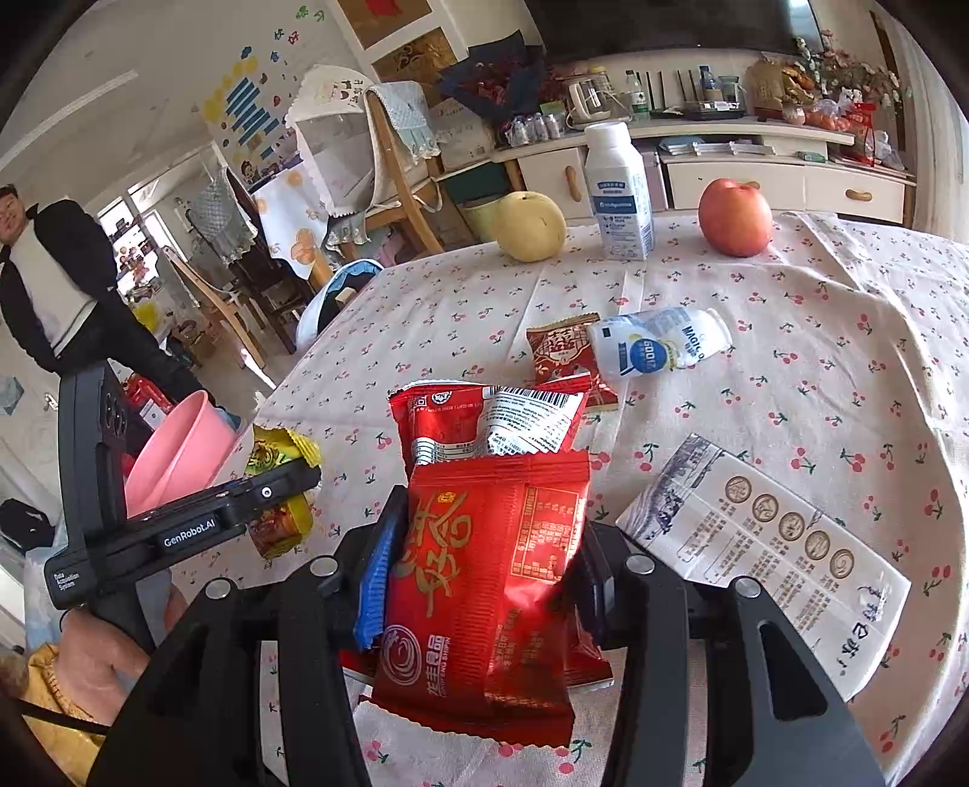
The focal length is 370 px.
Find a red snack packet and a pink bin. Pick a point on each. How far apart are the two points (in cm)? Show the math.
Red snack packet: at (560, 345), depth ≈ 23.2 cm
Pink bin: at (193, 441), depth ≈ 32.7 cm
Offset across the image ≈ 38.9 cm
Depth offset = 32.7 − 23.2 = 9.5 cm
Total distance = √(offset across the image² + depth offset²) = √(38.9² + 9.5²) = 40.0 cm
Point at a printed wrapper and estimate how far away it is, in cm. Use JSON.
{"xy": [280, 528], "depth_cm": 17.4}
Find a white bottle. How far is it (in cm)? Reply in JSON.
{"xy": [613, 165], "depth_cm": 26.3}
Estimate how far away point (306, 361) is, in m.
0.43
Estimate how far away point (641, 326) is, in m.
0.22
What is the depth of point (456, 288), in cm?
40.5
